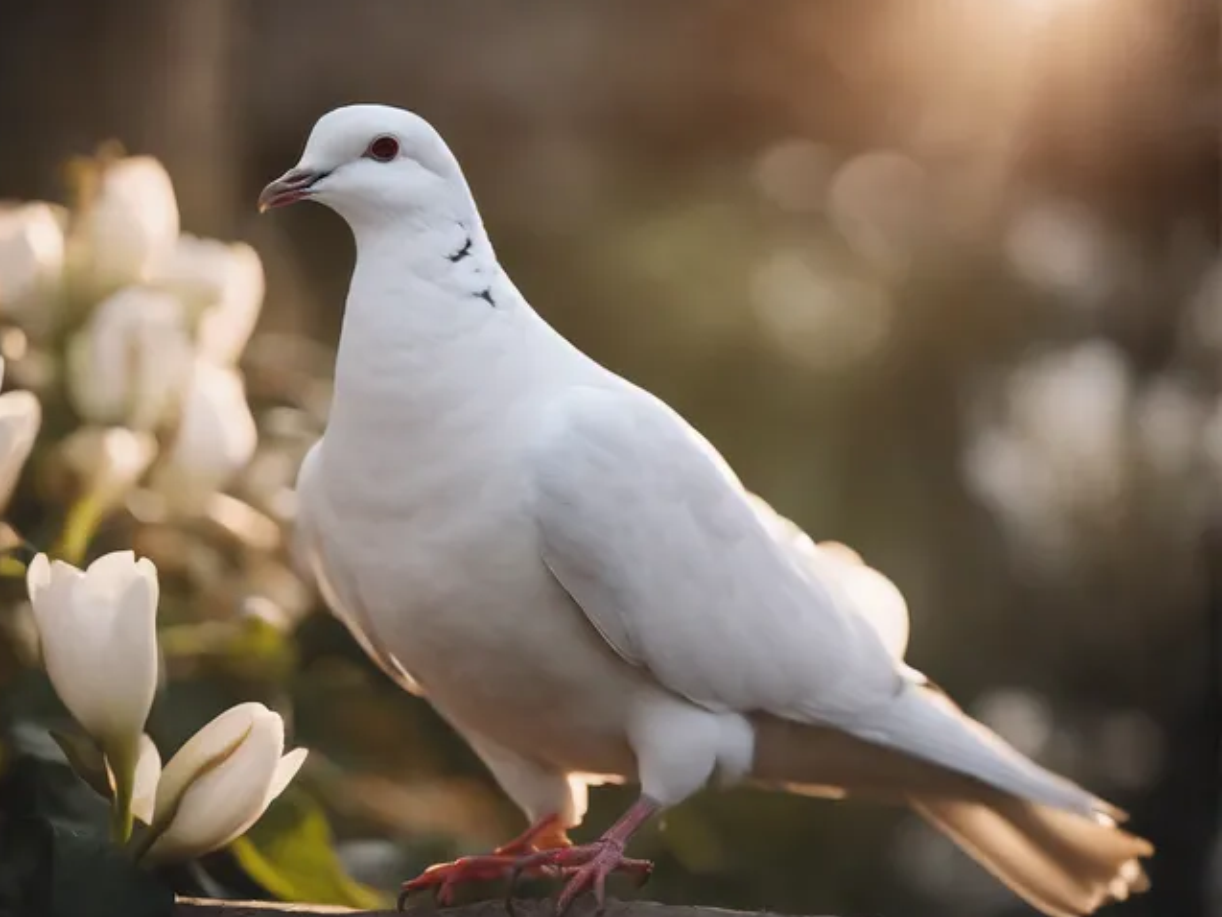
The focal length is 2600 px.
<question>Point (609, 463) is how far from the white dove @ (612, 566)? Round it.</question>
<answer>3 centimetres</answer>
<question>the depth at point (768, 589)? Round it.</question>
<answer>70 centimetres</answer>
<question>farther from camera: point (609, 463) than point (123, 56)? (yes/no)</question>
<answer>No</answer>
<question>Tell me the distance between point (768, 589) and point (681, 768). Round it.</question>
<answer>6 centimetres</answer>
<question>Find the depth of the white dove @ (612, 566). Round it.</question>
<answer>65 centimetres</answer>
<question>Work out how far point (681, 768) is from the camera's viewpoint. Round it.</question>
<answer>66 centimetres</answer>
